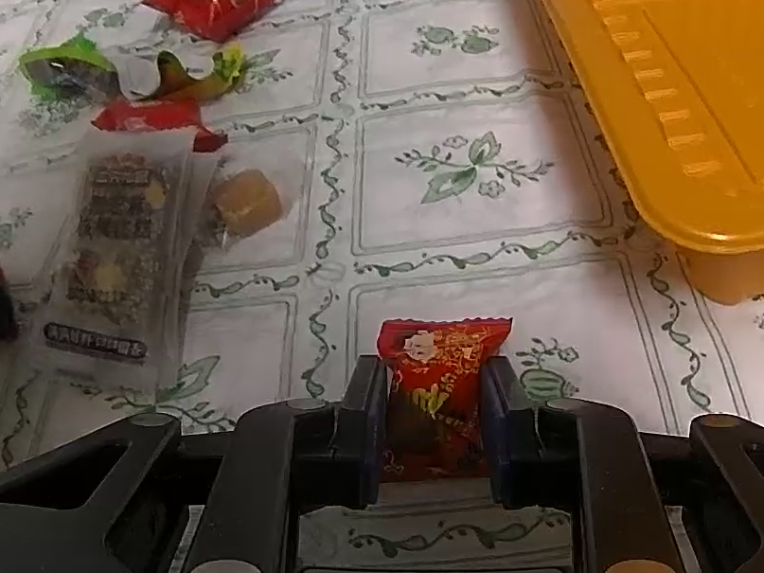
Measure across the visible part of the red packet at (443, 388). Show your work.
Real size ≈ 3.2 cm
Opposite edges: (443, 322), (445, 477)
Size in the image = √((445 − 443)² + (477 − 322)²) = 155 px
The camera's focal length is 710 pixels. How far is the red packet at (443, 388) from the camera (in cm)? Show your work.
Depth = focal length × real size ÷ size in the image = 710 × 3.2 ÷ 155 = 14.7 cm
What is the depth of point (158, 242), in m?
0.20
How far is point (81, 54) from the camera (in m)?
0.29
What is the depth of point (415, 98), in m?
0.28
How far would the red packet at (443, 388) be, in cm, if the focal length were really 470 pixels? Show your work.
Depth = focal length × real size ÷ size in the image = 470 × 3.2 ÷ 155 = 9.7 cm
